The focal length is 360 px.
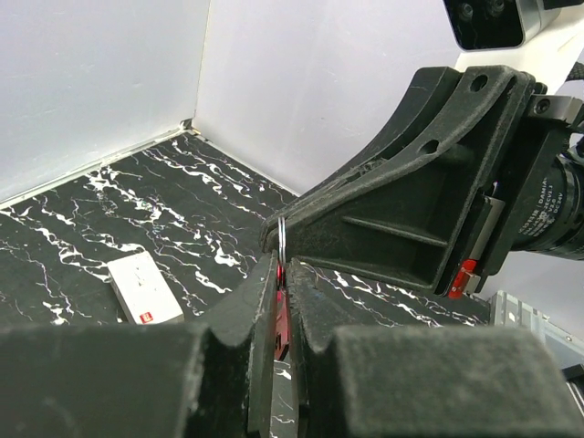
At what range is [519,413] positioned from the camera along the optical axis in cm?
2.9

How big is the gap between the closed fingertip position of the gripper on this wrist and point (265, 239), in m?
0.016

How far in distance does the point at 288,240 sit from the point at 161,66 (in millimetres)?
656

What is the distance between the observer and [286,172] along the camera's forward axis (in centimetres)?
77.2

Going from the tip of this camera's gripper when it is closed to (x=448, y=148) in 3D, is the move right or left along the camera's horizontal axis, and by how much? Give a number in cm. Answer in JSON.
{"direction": "right", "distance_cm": 6.8}

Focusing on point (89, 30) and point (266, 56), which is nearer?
point (89, 30)

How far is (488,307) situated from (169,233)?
57.8 centimetres

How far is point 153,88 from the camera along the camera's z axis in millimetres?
692

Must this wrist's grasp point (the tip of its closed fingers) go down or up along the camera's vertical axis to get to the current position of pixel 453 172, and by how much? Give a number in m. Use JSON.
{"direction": "up", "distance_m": 0.040}

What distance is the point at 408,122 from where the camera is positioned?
0.168 m

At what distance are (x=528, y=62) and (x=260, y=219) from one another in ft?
1.690

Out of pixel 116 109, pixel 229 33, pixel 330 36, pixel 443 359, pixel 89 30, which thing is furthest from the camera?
pixel 229 33

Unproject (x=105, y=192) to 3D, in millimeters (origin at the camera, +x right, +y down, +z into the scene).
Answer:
(-298, -48, 589)

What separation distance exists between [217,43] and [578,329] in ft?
2.854

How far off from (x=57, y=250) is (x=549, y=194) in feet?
1.770

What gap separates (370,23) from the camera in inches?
22.05

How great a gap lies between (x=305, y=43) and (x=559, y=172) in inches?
21.51

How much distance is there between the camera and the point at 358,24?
569mm

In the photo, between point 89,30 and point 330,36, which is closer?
point 89,30

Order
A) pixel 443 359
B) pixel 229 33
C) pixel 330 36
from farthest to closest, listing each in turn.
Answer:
1. pixel 229 33
2. pixel 330 36
3. pixel 443 359

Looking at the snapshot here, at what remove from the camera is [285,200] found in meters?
0.706

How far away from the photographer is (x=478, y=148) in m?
0.148

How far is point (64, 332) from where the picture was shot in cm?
3.4

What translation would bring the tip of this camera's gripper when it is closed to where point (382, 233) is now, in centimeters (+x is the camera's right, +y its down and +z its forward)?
(4.5, -1.4, 0.9)

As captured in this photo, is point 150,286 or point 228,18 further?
point 228,18

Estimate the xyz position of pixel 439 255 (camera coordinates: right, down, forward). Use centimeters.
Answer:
(6.9, 1.5, 15.9)

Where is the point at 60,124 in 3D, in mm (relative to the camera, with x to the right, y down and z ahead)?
(-356, -153, 561)
